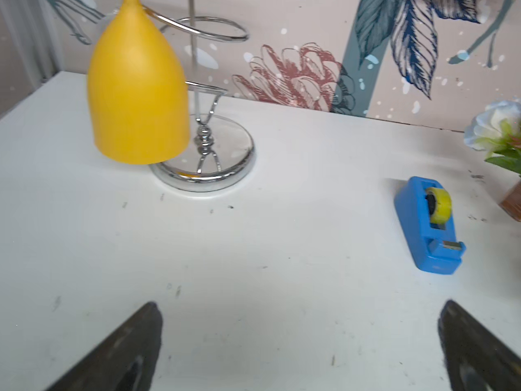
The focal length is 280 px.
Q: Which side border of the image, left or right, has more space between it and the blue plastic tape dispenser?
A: left
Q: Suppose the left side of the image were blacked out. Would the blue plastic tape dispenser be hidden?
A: no
